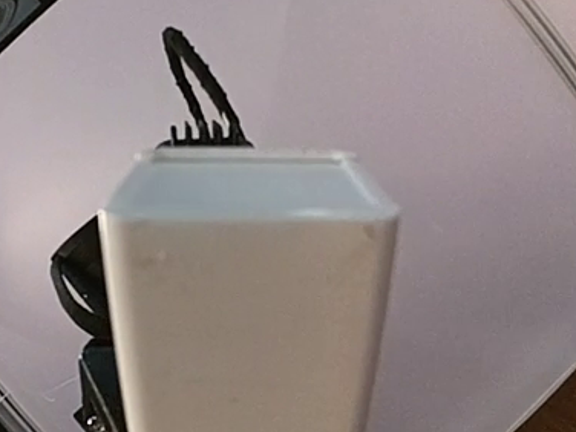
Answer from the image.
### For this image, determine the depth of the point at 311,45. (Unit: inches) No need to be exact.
28 inches.

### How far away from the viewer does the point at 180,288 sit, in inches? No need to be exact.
2 inches.

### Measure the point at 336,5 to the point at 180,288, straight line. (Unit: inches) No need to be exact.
29 inches.

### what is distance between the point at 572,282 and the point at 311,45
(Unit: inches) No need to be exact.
22 inches.

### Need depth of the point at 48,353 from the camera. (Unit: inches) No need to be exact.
27 inches.

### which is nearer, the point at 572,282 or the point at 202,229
The point at 202,229.

